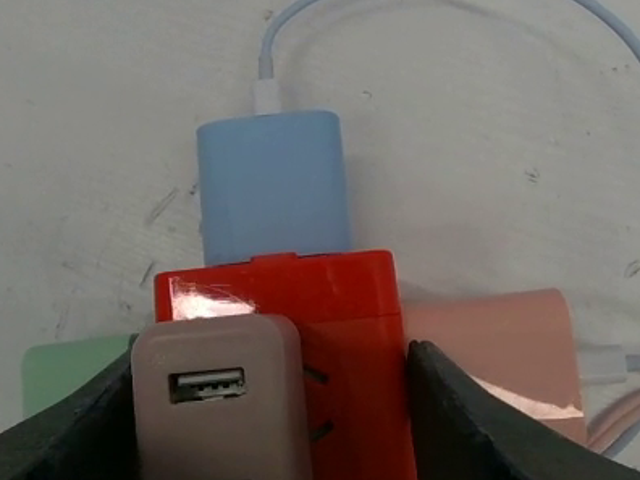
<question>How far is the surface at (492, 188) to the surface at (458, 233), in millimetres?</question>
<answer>19 millimetres.</answer>
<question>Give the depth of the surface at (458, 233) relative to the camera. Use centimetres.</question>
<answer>20.7 centimetres.</answer>
